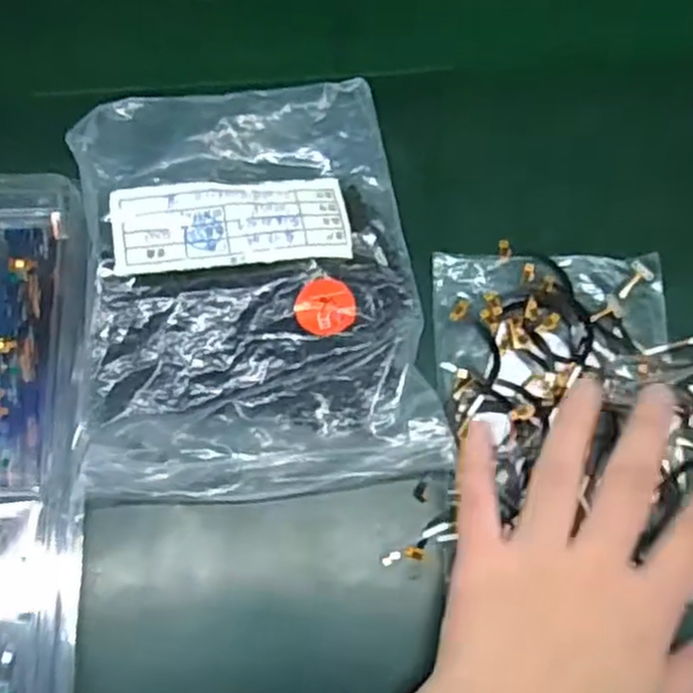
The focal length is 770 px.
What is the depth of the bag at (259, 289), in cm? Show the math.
Endpoints: (264, 89), (264, 500)
Physical span ≈ 17.1 cm
Span in the image = 500 − 89 = 411 px
Distance from the camera = focal length × physical span ÷ span in the image = 770 × 17.1 ÷ 411 = 32.0 cm
